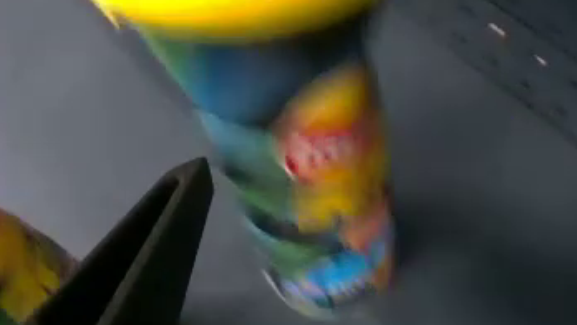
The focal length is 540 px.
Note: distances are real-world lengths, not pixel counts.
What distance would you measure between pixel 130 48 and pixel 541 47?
9.78 inches

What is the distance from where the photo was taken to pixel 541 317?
23.8 centimetres

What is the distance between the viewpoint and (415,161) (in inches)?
11.53

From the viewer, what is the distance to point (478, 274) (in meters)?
0.253

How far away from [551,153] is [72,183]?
0.859ft

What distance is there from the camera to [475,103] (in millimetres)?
307

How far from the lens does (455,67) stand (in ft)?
1.061

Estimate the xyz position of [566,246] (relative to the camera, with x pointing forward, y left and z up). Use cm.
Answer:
(25.4, -13.8, -4.2)

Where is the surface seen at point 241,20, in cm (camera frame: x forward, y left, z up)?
(8.5, 0.7, 2.1)

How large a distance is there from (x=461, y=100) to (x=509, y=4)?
60 mm

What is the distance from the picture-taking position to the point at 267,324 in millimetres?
257

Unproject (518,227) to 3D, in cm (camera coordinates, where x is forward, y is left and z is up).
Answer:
(26.2, -11.6, -3.3)

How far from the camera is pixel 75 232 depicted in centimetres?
30.2

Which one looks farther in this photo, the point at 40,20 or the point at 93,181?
the point at 40,20

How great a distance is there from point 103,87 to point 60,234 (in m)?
0.098

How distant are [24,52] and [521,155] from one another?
31.4cm

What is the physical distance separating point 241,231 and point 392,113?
0.353 feet

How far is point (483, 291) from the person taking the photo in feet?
0.816

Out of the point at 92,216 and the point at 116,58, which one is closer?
the point at 92,216

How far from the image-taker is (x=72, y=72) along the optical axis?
366mm
